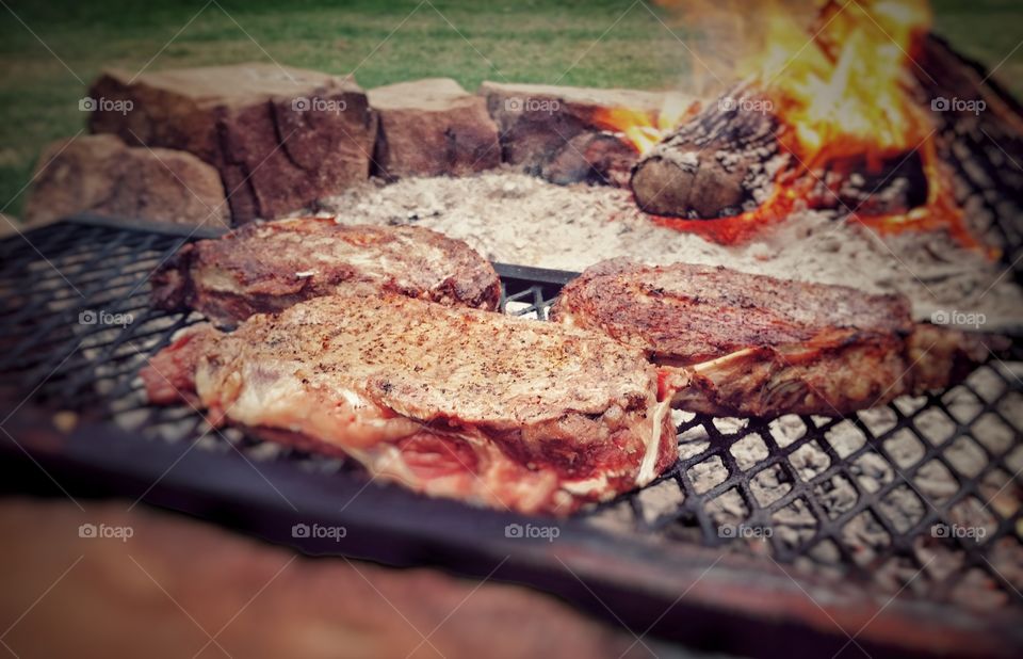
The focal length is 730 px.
true width of the charred wood log seen at (712, 162):
118 mm
distance camera to the stone seen at (247, 129):
880 mm
longest side of the stone seen at (247, 129):
355 mm
